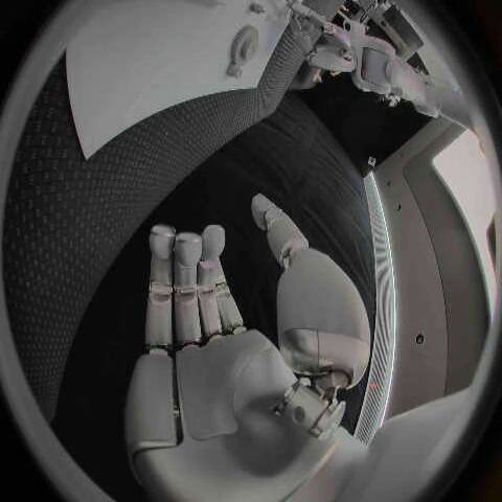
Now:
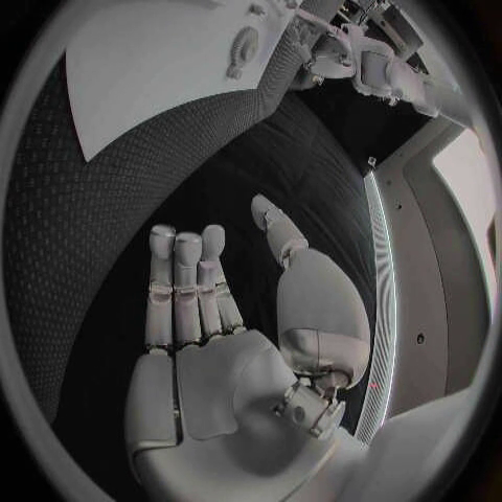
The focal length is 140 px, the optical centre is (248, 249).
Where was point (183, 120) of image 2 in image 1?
[183, 119]
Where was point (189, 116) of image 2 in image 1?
[189, 115]
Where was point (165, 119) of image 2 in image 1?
[165, 118]
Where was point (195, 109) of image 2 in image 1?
[194, 107]
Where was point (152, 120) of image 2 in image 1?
[151, 118]
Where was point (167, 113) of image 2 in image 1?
[167, 112]
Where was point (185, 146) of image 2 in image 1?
[185, 145]
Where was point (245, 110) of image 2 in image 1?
[245, 109]
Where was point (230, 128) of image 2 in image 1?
[230, 127]
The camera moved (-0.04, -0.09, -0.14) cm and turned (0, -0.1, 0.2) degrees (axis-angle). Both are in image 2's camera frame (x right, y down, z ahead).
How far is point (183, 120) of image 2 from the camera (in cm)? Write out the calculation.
Match in image 1: (183, 119)
Lens distortion: too large to triangulate
Depth by eye ≈ 16.8 cm
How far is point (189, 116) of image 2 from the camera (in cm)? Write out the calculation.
Match in image 1: (189, 115)
Lens distortion: too large to triangulate
Depth by eye ≈ 17.3 cm
